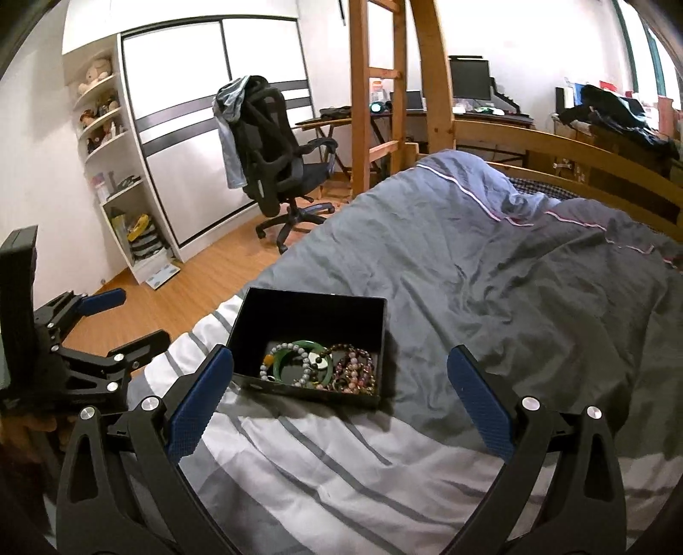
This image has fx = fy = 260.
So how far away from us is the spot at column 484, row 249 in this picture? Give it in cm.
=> Looks like 42.9 centimeters.
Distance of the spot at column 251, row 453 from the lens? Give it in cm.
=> Estimated at 21.0 centimeters.
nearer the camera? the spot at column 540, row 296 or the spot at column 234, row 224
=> The nearer one is the spot at column 540, row 296.
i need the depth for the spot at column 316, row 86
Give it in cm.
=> Around 217.6 centimeters.
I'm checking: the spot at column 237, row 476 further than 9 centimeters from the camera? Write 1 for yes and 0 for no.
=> 1
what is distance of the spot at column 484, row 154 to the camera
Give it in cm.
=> 162.4 centimeters.
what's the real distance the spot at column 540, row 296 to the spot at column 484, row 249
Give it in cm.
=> roughly 14.3 centimeters
